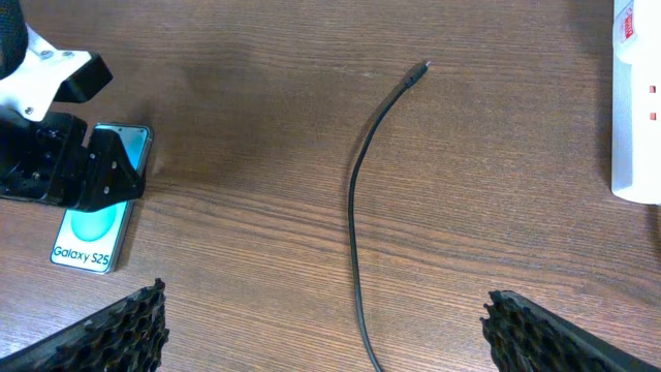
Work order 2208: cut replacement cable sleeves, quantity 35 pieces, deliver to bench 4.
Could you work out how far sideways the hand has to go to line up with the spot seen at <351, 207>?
Looks like 0.020 metres to the right.

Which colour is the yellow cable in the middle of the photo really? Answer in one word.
Black

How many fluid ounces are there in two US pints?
There are 32 US fluid ounces in two US pints.

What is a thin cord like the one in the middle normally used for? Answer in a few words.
Charging or connecting devices

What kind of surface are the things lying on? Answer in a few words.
A brown wooden surface

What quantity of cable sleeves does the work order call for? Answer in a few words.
35 pieces

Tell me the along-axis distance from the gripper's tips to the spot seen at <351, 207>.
Roughly 0.187 metres ahead of the tips.

